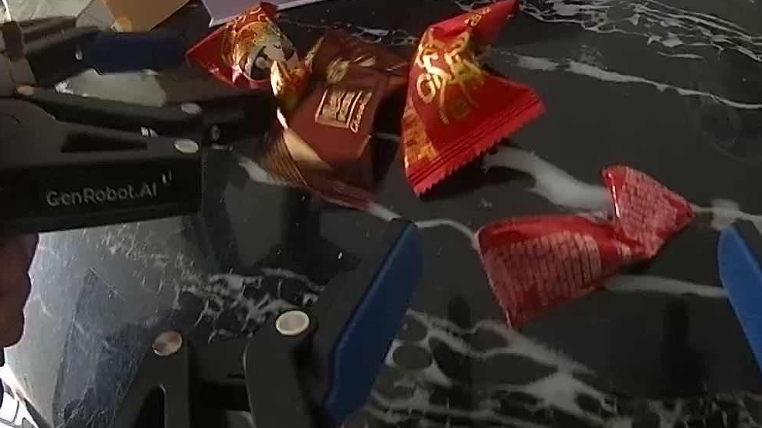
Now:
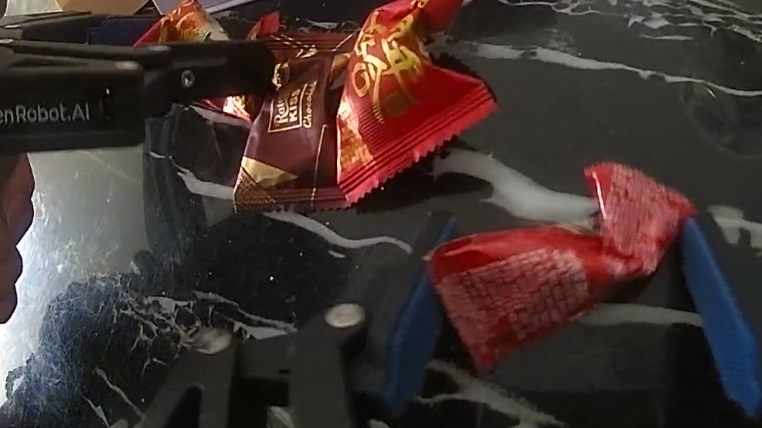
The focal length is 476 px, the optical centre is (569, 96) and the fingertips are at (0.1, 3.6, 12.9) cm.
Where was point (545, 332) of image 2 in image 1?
[563, 300]
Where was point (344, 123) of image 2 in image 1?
[410, 125]
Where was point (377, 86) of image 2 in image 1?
[443, 93]
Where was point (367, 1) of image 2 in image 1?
[417, 13]
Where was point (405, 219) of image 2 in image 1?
[460, 204]
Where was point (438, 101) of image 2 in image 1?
[494, 105]
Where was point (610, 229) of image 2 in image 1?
[621, 219]
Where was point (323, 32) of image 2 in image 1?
[375, 39]
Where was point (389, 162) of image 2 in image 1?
[453, 157]
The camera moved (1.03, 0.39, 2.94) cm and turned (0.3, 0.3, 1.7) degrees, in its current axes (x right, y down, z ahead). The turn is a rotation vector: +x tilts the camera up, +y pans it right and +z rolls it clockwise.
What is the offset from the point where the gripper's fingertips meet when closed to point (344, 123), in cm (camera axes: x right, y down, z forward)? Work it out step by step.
Match in image 1: (410, 125)
Lens distortion: too large to triangulate
Estimated depth ≈ 13.3 cm
Right of the camera ≈ -6.8 cm
Down from the camera ≈ 0.8 cm
From the fingertips = (right, down, depth) − fingertips = (-6.8, 0.8, 13.3) − (0.1, 3.6, 12.9) = (-6.9, -2.8, 0.4) cm
Between the fingers? no
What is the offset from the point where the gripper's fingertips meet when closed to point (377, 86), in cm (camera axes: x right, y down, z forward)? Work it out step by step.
Match in image 1: (443, 93)
Lens distortion: too large to triangulate
Estimated depth ≈ 12.6 cm
Right of the camera ≈ -5.4 cm
Down from the camera ≈ -0.3 cm
From the fingertips = (right, down, depth) − fingertips = (-5.4, -0.3, 12.6) − (0.1, 3.6, 12.9) = (-5.5, -3.9, -0.3) cm
Between the fingers? no
